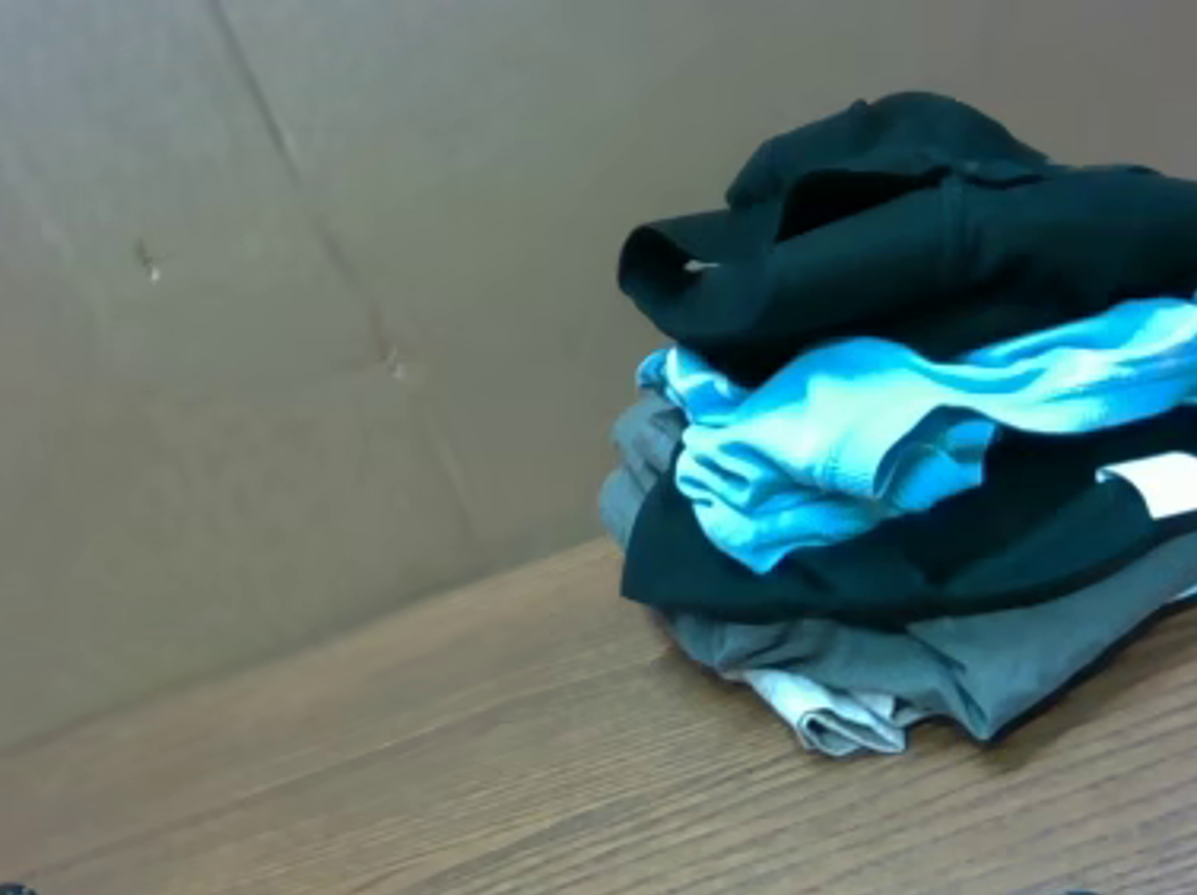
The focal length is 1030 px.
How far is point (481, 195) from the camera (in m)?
0.573
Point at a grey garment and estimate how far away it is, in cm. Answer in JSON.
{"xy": [849, 680], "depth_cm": 37.2}
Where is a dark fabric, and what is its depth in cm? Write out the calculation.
Pixel: (906, 233)
Endpoints: (635, 304), (1137, 168)
Apparent size = √((1137 − 635)² + (304 − 168)²) = 520 px
Real size ≈ 19.8 cm
Depth = focal length × real size ÷ apparent size = 1030 × 19.8 ÷ 520 = 39.2 cm
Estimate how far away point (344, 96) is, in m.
0.549
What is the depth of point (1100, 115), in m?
0.555
